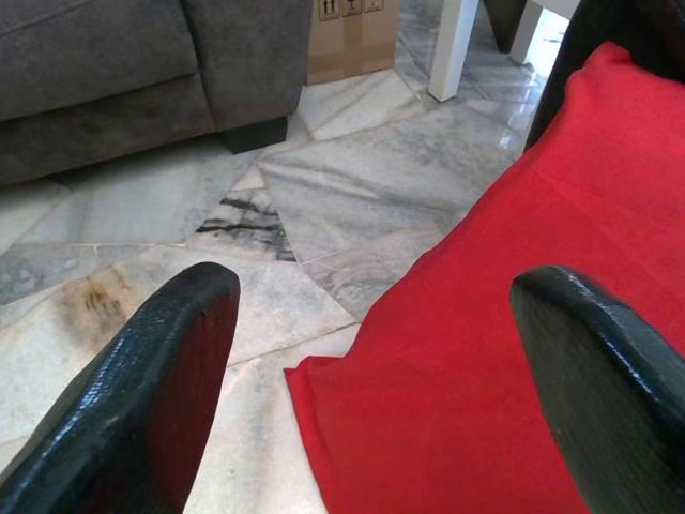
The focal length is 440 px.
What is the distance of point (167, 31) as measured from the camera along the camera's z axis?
25.02 inches

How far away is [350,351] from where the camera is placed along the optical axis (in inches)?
20.53

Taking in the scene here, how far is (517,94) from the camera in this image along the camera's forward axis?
39.72 inches

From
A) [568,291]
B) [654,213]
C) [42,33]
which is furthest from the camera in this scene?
[42,33]

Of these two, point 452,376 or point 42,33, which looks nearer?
point 452,376

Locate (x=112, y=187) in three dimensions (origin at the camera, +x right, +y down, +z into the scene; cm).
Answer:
(-45.8, -13.2, 85.4)

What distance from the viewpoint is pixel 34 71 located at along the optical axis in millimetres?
601

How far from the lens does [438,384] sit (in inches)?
16.02

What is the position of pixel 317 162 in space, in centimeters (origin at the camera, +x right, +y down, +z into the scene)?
(-5.7, -19.0, 89.2)

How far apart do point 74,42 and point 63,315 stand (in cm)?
41.6

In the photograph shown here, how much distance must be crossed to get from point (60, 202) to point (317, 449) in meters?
0.679

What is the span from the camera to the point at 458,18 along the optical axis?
2.730 feet

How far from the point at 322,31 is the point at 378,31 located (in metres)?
0.134

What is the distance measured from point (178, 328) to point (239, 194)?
0.806 m

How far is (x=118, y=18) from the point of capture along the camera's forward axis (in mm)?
592

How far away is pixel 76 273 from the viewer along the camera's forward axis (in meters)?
0.751

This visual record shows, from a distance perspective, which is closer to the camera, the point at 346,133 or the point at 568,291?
the point at 568,291

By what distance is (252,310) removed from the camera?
0.711m

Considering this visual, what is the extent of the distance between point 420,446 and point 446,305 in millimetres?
141

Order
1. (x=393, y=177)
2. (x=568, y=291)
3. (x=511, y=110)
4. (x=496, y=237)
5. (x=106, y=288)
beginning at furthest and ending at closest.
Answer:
(x=511, y=110) > (x=393, y=177) > (x=106, y=288) > (x=496, y=237) > (x=568, y=291)

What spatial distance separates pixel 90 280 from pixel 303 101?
1.905ft

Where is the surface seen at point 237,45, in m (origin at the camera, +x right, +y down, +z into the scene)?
(-0.176, -0.342, 0.707)

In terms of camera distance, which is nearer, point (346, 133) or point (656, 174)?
point (656, 174)
